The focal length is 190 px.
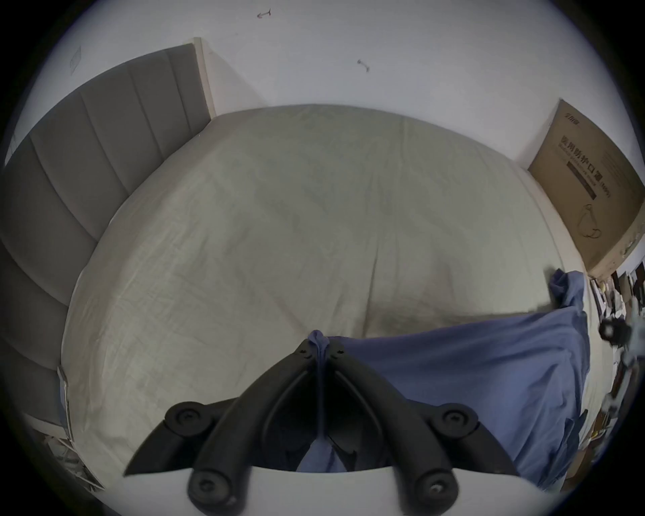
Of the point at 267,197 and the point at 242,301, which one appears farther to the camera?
the point at 267,197

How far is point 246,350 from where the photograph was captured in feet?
0.488

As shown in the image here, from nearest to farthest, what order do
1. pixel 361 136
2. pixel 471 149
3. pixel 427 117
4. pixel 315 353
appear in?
pixel 315 353, pixel 361 136, pixel 471 149, pixel 427 117

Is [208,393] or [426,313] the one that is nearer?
[208,393]

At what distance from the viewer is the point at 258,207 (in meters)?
0.239

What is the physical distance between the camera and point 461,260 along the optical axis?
0.203 m

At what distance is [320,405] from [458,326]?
0.526 ft

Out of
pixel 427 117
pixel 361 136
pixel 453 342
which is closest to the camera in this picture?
pixel 453 342

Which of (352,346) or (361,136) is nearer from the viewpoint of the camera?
(352,346)

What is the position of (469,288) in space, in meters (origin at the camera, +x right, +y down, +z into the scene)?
(0.174, 0.035, 0.183)

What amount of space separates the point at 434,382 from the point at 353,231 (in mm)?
185

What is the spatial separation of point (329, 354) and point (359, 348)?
76 mm

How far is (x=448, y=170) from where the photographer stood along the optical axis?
0.320 m

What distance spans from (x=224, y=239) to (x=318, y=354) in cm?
18.4

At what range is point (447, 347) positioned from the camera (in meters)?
0.146

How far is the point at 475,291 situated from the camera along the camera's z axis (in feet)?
0.592

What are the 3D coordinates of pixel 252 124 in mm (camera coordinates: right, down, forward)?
(-200, -384, 433)

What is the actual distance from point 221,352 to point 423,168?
1.384ft

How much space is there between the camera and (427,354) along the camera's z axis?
14.5cm

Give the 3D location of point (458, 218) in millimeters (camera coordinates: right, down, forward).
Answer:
(209, -61, 242)

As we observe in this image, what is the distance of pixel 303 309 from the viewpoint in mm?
171

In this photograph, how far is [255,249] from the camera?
20.4 cm

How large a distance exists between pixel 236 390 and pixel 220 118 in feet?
2.652
